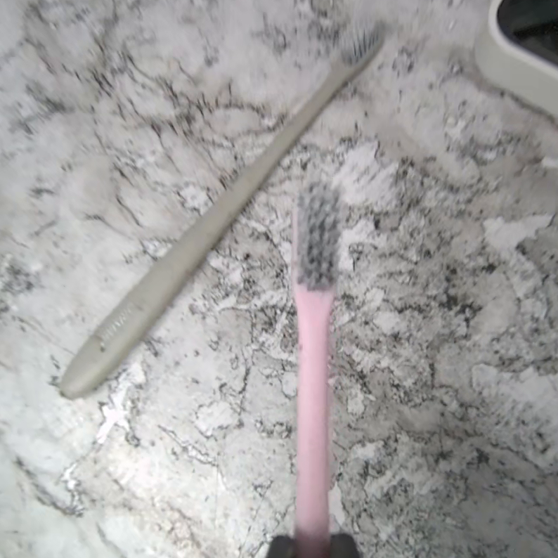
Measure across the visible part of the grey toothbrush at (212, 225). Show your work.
Physical size ≈ 19.3 cm
Edge pixels: (64, 396), (384, 28)
Size in the image = √((384 - 64)² + (396 - 28)²) = 488 px
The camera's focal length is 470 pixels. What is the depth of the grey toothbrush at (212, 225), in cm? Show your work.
Distance from the camera = focal length × physical size / size in the image = 470 × 19.3 / 488 = 18.6 cm
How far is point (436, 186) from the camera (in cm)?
19.1
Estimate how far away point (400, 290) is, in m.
0.18
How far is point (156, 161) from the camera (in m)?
0.20
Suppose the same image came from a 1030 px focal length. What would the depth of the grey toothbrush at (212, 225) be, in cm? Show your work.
Distance from the camera = focal length × physical size / size in the image = 1030 × 19.3 / 488 = 40.7 cm
